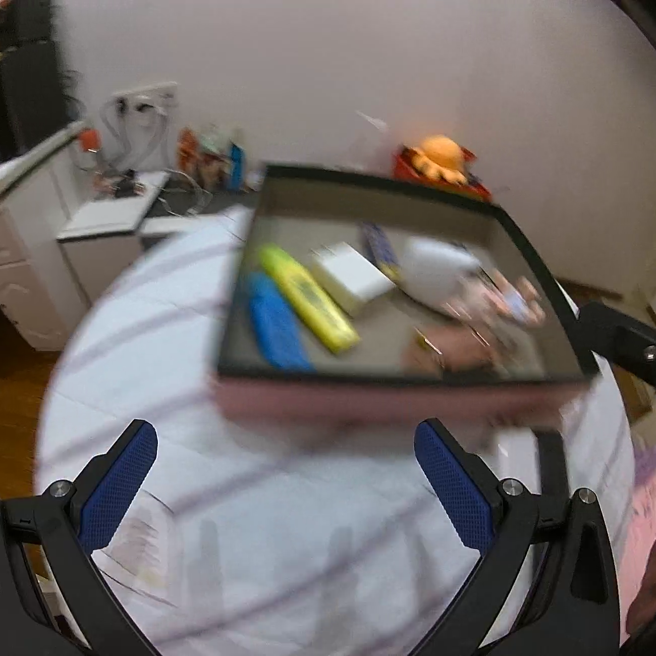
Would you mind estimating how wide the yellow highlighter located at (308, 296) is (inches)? 1.1 inches.
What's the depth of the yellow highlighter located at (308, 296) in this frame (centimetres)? 22.3 centimetres.
